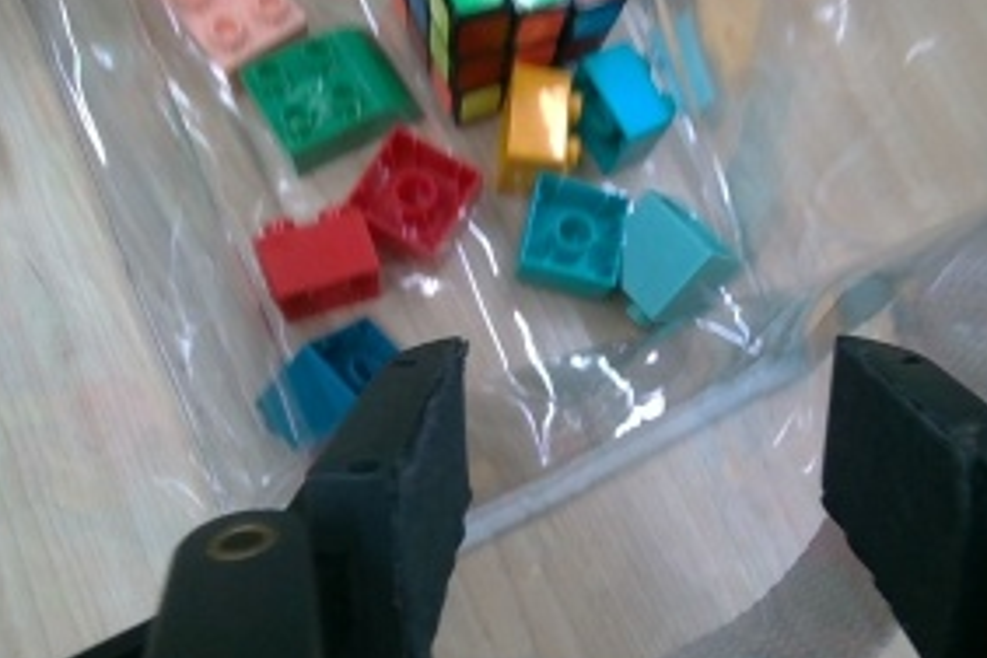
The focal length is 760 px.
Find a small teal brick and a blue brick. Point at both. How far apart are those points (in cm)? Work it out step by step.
Small teal brick: at (575, 211), depth ≈ 24.7 cm
Blue brick: at (628, 110), depth ≈ 24.7 cm
Offset across the image ≈ 3.7 cm
Depth offset = 24.7 - 24.7 = 0.0 cm
Distance = √(offset across the image² + depth offset²) = √(3.7² + 0.0²) = 3.7 cm
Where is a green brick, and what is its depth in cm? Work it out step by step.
Pixel: (330, 92)
Edge pixels: (270, 121), (389, 63)
Apparent size = √((389 - 270)² + (121 - 63)²) = 132 px
Real size ≈ 4.3 cm
Distance = focal length × real size / apparent size = 760 × 4.3 / 132 = 24.8 cm
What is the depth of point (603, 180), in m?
0.273
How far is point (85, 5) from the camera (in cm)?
24.3
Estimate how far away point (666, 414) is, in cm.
25.8
